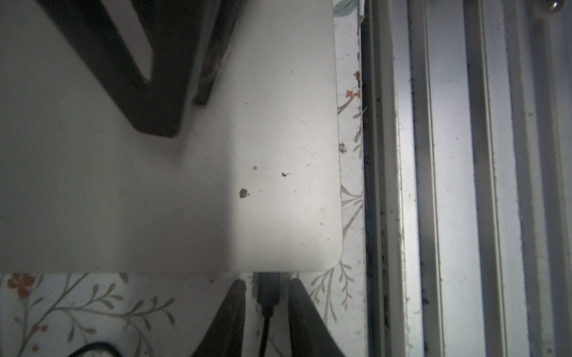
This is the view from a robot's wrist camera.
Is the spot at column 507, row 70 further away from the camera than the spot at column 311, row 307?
yes
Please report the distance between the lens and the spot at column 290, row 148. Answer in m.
0.098 m
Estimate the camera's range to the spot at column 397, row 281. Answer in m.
0.106 m
